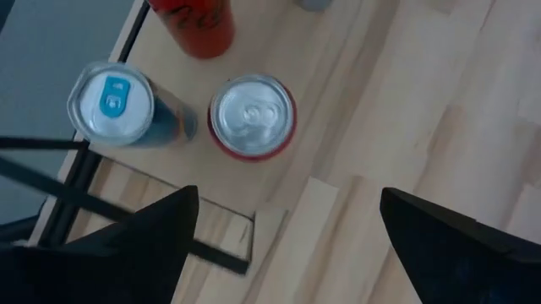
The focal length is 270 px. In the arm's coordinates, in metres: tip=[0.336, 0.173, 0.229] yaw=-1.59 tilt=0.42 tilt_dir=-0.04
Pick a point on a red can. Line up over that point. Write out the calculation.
Red can: at (252, 116)
Spot straight below the gripper: (280, 184)
Offset right in the image ≈ -0.023 m
Offset up in the image ≈ 0.051 m
Image right, in the arm's axes = (cos(yaw), sin(yaw)) = (cos(-1.59), sin(-1.59)) = (-0.019, -1.000)
Image up, in the arm's axes = (-sin(yaw), cos(yaw)) = (1.000, -0.019)
Move = offset right × image right + offset up × image up = -0.023 × (-0.019, -1.000) + 0.051 × (1.000, -0.019) = (0.051, 0.022) m
New position = tip + move = (0.336, 0.173) + (0.051, 0.022) = (0.387, 0.195) m
Distance to move = √(0.051² + 0.022²) = 0.056 m
Lined up before moving (within 0.02 m)? 0.056 ≥ 0.02, so no
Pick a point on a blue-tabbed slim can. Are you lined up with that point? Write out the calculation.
Blue-tabbed slim can: at (114, 104)
Spot straight below the gripper: (280, 184)
Offset right in the image ≈ -0.107 m
Offset up in the image ≈ 0.055 m
Image right, in the arm's axes = (cos(yaw), sin(yaw)) = (cos(-1.59), sin(-1.59)) = (-0.019, -1.000)
Image up, in the arm's axes = (-sin(yaw), cos(yaw)) = (1.000, -0.019)
Move = offset right × image right + offset up × image up = -0.107 × (-0.019, -1.000) + 0.055 × (1.000, -0.019) = (0.057, 0.106) m
New position = tip + move = (0.336, 0.173) + (0.057, 0.106) = (0.393, 0.279) m
Distance to move = √(0.057² + 0.106²) = 0.120 m
Lined up (within 0.02 m)? 0.120 ≥ 0.02, so no
